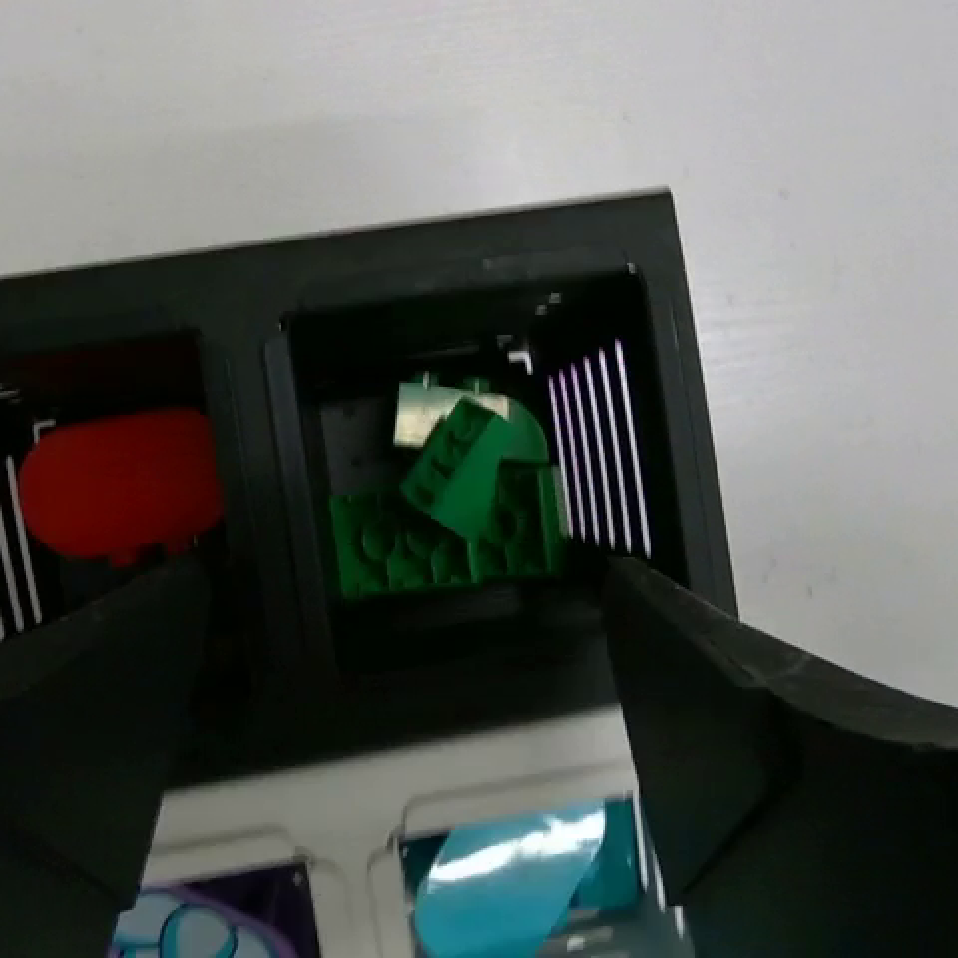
> The purple lego @ (214, 923) stays where it is. Does the cyan lego @ (513, 879) need to be moved left or right to reach it?
left
> Is the end effector positioned to the left of the red rounded lego @ (120, 479)?
No
> relative to the red rounded lego @ (120, 479), is the purple lego @ (214, 923) down or up in the photo
down
